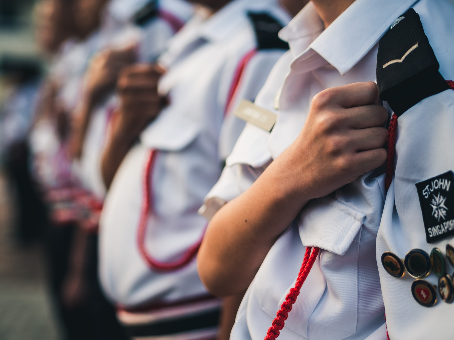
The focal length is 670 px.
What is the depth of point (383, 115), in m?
0.646
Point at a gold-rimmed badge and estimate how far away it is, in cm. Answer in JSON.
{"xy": [424, 293], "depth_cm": 59.8}
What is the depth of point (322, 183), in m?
0.655
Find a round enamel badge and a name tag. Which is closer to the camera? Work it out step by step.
Round enamel badge: at (417, 263), depth: about 60.0 cm
Name tag: at (256, 115), depth: about 81.5 cm
Comparison: 60.0 < 81.5
Closer to the camera: round enamel badge
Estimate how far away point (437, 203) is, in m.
0.590
